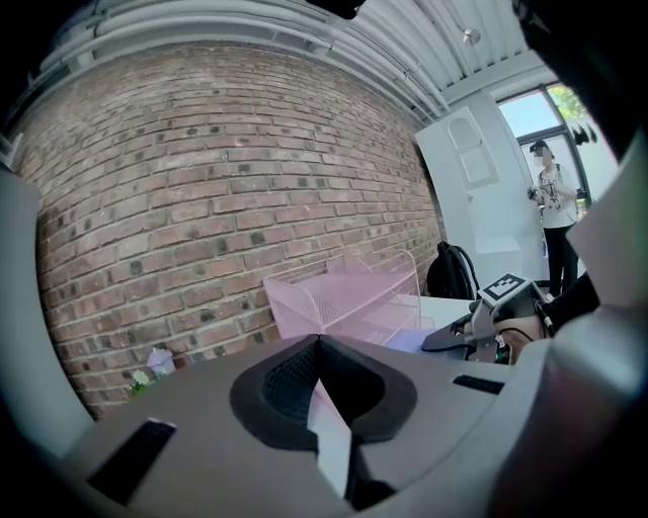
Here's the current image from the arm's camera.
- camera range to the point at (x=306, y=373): 0.080m
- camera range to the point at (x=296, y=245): 0.496m
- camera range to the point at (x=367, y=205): 0.686m
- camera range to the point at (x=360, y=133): 0.727m
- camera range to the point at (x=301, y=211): 0.512m
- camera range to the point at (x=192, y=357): 0.309m
